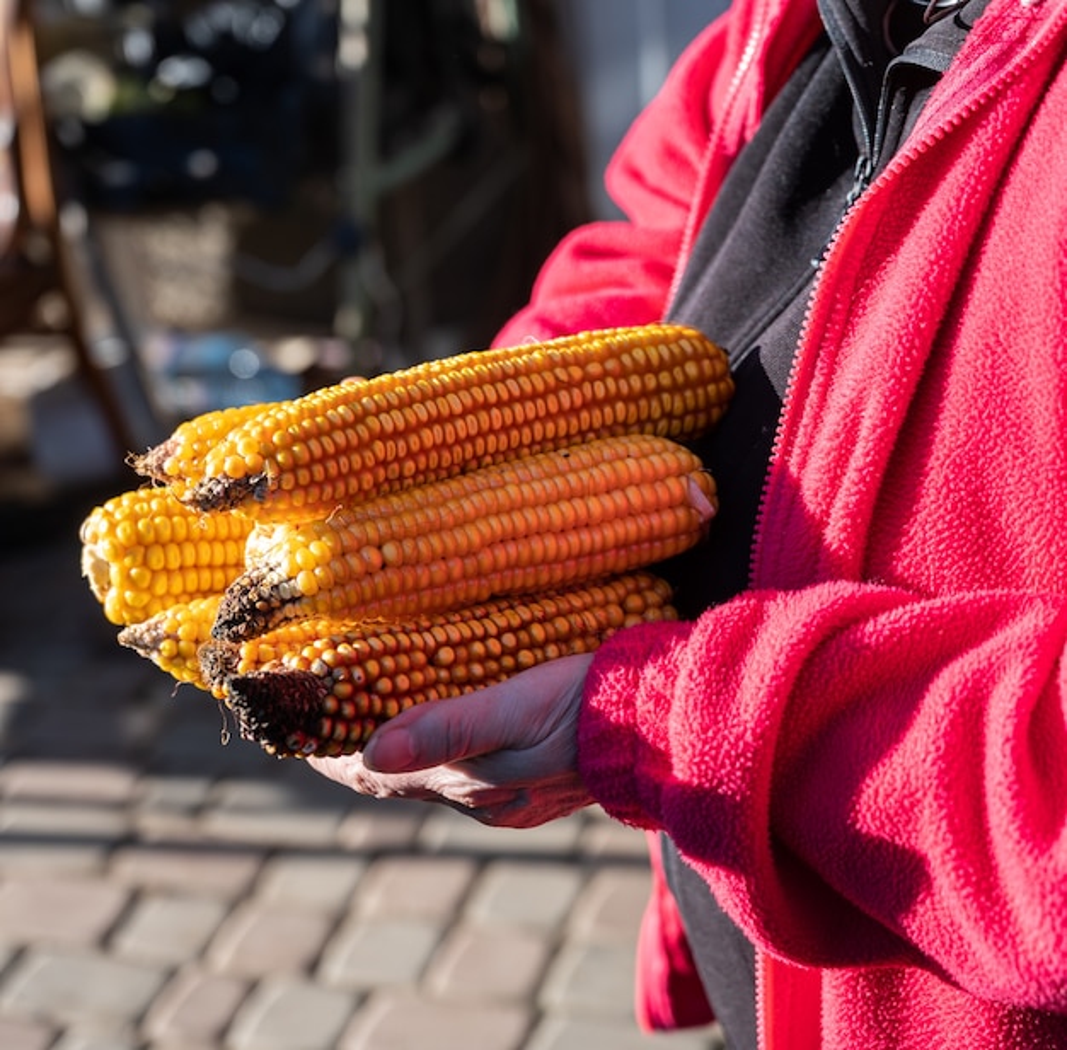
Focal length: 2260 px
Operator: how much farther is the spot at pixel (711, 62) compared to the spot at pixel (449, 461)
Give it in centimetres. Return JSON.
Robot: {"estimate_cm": 21.7}
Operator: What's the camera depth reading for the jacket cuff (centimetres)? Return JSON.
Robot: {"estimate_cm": 93.3}
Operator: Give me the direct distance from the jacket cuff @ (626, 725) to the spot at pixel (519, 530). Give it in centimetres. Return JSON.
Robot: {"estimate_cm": 12.0}
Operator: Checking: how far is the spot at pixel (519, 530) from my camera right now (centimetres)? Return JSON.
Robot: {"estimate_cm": 101.0}
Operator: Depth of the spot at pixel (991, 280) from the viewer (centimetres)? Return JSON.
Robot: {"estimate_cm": 92.7}
